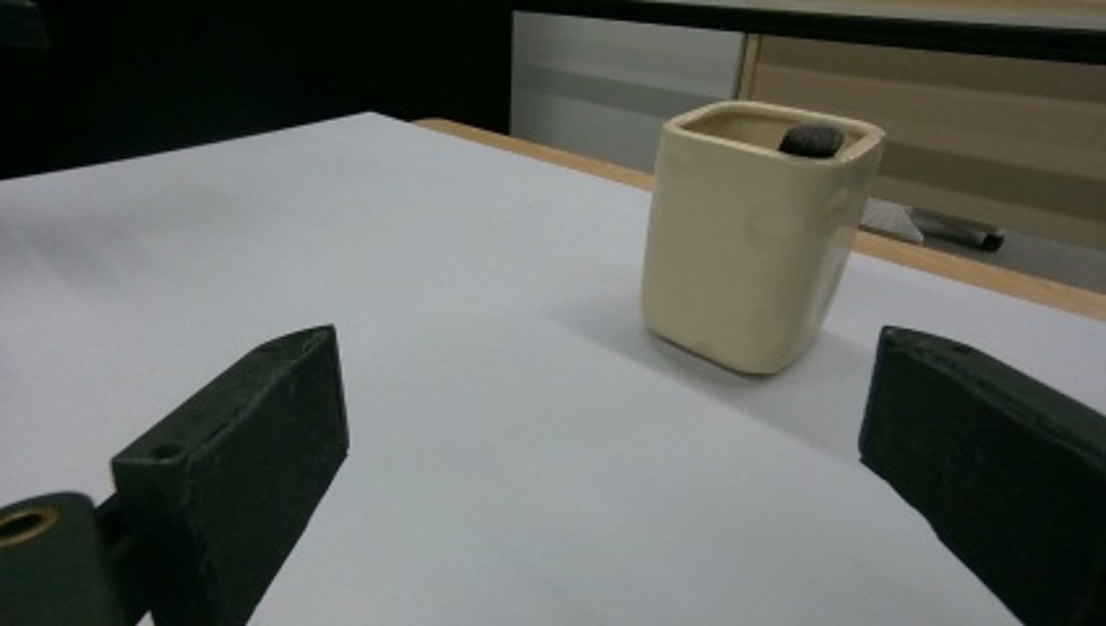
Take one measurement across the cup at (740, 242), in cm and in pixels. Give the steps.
True span ≈ 12.8 cm
Edge pixels: (704, 358), (783, 107)
Apparent span = √((783 - 704)² + (358 - 107)²) = 263 px
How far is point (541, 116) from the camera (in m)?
1.831
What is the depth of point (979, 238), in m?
1.805
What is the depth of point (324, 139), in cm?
60.0
